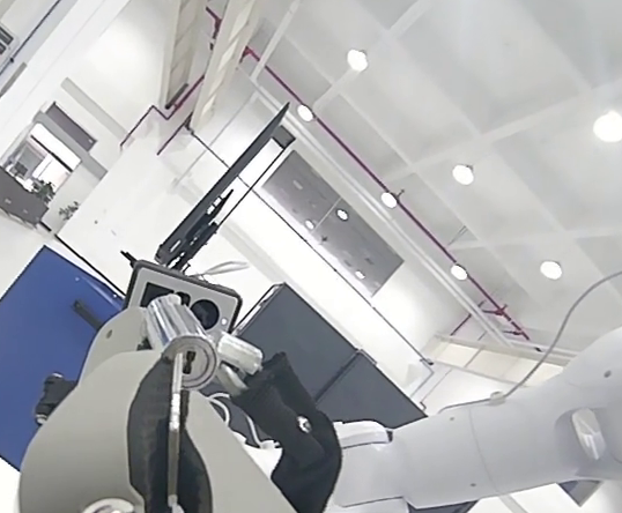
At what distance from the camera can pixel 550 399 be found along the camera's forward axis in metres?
0.512

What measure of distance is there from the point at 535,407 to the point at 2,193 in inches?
307.22

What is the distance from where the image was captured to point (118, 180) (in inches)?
304.42

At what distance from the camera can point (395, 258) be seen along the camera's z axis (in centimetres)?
860.8

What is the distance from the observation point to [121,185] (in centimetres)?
773.4

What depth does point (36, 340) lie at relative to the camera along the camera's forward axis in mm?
1100

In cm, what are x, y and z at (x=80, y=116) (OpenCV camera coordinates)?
(-317.8, -200.9, 785.1)

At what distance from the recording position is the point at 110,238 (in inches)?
297.45

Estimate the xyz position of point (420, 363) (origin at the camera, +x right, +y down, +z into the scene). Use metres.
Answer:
(1.562, 1.521, 8.331)

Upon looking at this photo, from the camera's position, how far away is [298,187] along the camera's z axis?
830.5 cm

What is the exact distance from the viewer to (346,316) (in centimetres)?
803.1

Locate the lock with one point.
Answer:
[189,347]
